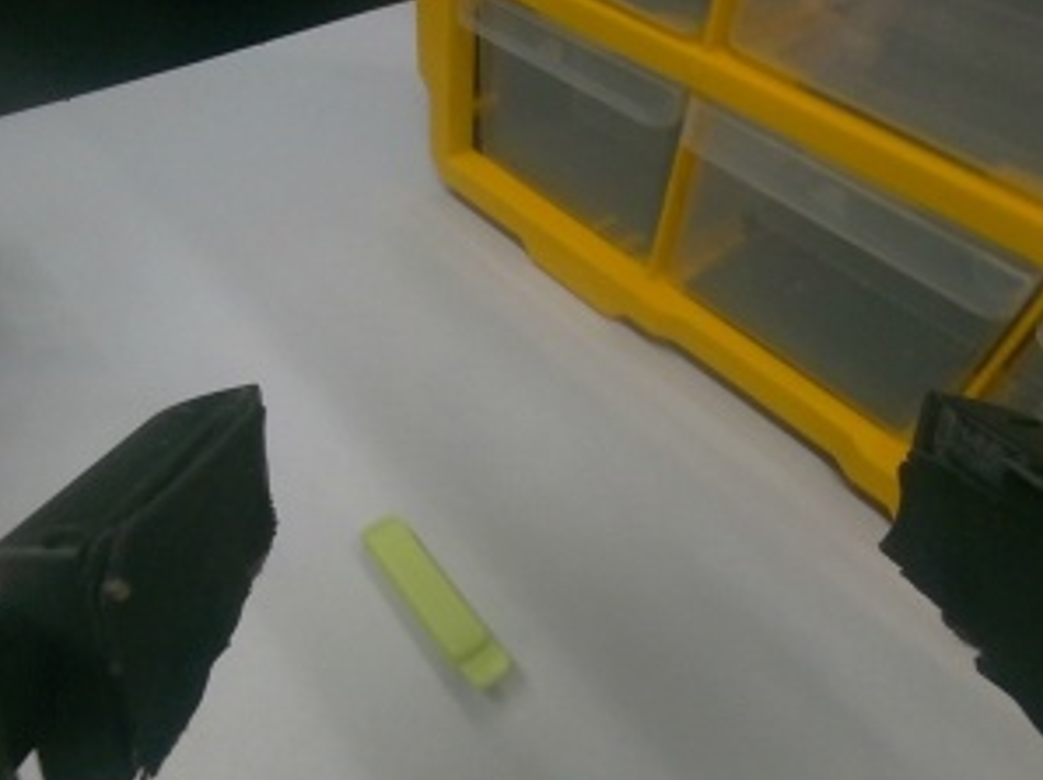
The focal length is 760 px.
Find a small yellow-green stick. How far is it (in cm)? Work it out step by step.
Position in the image: (453, 624)
Edge pixels: (374, 523), (496, 681)
Span in pixels = sqrt((496 - 374)^2 + (681 - 523)^2) = 200 px
Physical span ≈ 6.4 cm
Depth = focal length * physical span / span in pixels = 760 * 6.4 / 200 = 24.3 cm
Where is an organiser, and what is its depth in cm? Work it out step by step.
Position in the image: (859, 285)
Edge pixels: (691, 202), (977, 356)
Span in pixels = sqrt((977 - 691)^2 + (356 - 202)^2) = 325 px
Physical span ≈ 10.8 cm
Depth = focal length * physical span / span in pixels = 760 * 10.8 / 325 = 25.3 cm
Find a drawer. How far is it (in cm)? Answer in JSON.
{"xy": [575, 113], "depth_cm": 30.5}
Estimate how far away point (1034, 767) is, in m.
0.21
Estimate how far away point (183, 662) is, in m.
0.07
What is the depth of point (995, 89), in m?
0.19
